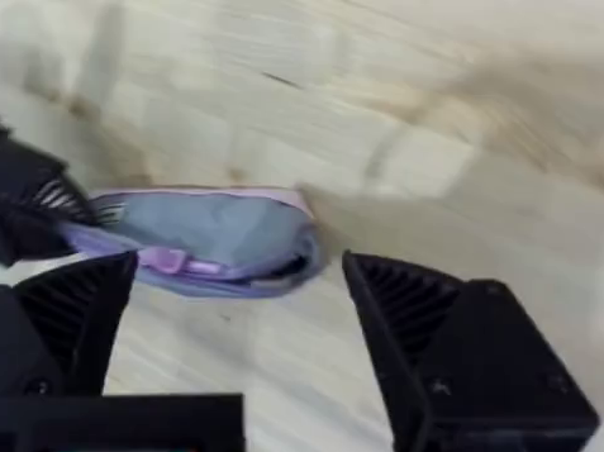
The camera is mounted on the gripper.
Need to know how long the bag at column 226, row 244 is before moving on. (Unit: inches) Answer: It comes to about 7.4 inches.
